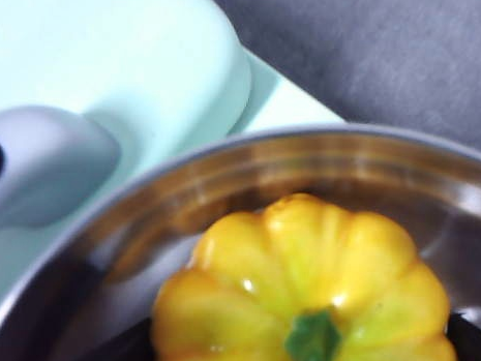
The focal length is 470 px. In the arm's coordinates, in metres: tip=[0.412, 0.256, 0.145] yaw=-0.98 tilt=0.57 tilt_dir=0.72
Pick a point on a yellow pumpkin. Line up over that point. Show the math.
Yellow pumpkin: pixel (303, 274)
Where the gripper would land: (304, 333)
Gap right in the picture ≈ 0.001 m
Gap up in the picture ≈ 0.014 m
Picture right, in the arm's axes = (cos(yaw), sin(yaw)) = (cos(-0.98), sin(-0.98)) = (0.557, -0.830)
Picture up, in the arm's axes = (-sin(yaw), cos(yaw)) = (0.830, 0.557)
Move = gap right · picture right + gap up · picture up = 0.001 · (0.557, -0.830) + 0.014 · (0.830, 0.557) = (0.012, 0.007) m
Goal = tip + move = (0.412, 0.256) + (0.012, 0.007) = (0.424, 0.263) m
Length of the move = √(0.012² + 0.007²) = 0.014 m
Lined up before moving (within 0.02 m)? 0.014 < 0.02, so yes
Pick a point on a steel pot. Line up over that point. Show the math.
Steel pot: pixel (376, 172)
Where the gripper would land: (304, 333)
Gap right in the picture ≈ 0.018 m
Gap up in the picture ≈ 0.039 m
Picture right, in the arm's axes = (cos(yaw), sin(yaw)) = (cos(-0.98), sin(-0.98)) = (0.557, -0.830)
Picture up, in the arm's axes = (-sin(yaw), cos(yaw)) = (0.830, 0.557)
Move = gap right · picture right + gap up · picture up = 0.018 · (0.557, -0.830) + 0.039 · (0.830, 0.557) = (0.042, 0.007) m
Goal = tip + move = (0.412, 0.256) + (0.042, 0.007) = (0.454, 0.263) m
Length of the move = √(0.042² + 0.007²) = 0.043 m
Lined up before moving (within 0.02 m)? 0.043 ≥ 0.02, so no
